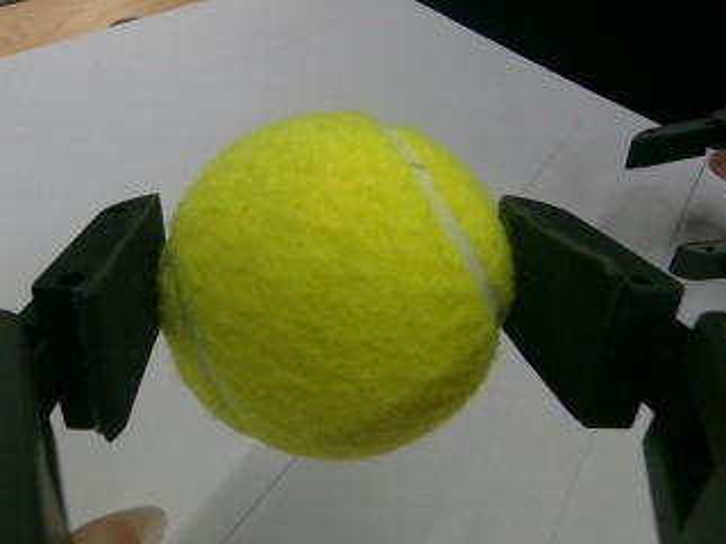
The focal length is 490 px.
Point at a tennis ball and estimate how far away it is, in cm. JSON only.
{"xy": [334, 279], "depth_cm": 7.8}
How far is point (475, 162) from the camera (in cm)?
33.7
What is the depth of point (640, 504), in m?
0.203
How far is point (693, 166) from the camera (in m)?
0.389
